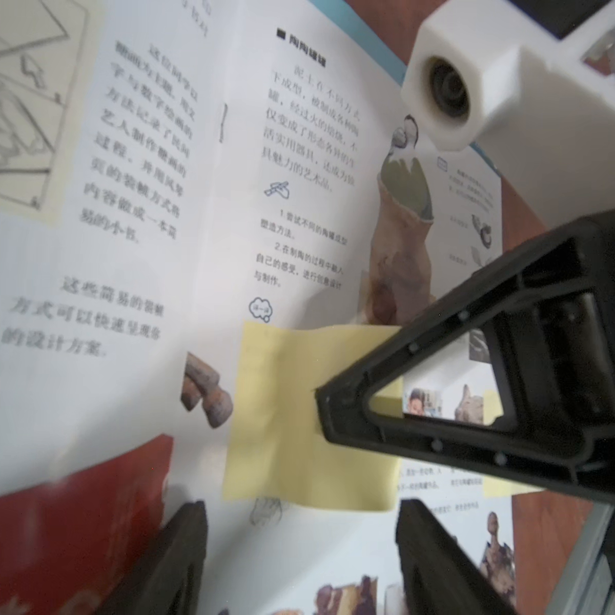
alignment offset from the gripper axis to the used sticky note at pixel (284,426) - 0.7 cm to the left / 0.8 cm up.
the used sticky note at pixel (284,426) ahead of fingertips along the approach axis - 1.9 cm.
